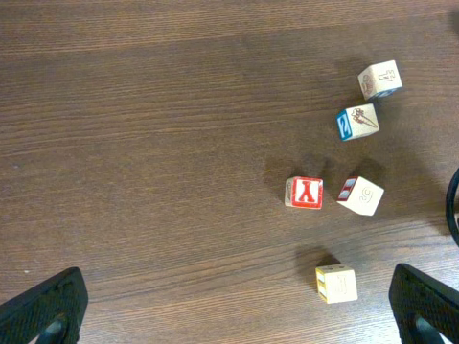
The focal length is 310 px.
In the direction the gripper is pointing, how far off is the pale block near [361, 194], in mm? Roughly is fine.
204 mm
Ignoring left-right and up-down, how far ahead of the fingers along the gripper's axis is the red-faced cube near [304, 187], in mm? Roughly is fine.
203 mm
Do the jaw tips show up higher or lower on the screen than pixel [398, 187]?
lower
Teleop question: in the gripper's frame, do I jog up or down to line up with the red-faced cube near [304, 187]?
down
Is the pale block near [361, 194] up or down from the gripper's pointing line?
down
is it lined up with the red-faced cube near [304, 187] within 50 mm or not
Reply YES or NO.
NO
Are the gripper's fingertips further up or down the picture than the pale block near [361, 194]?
down
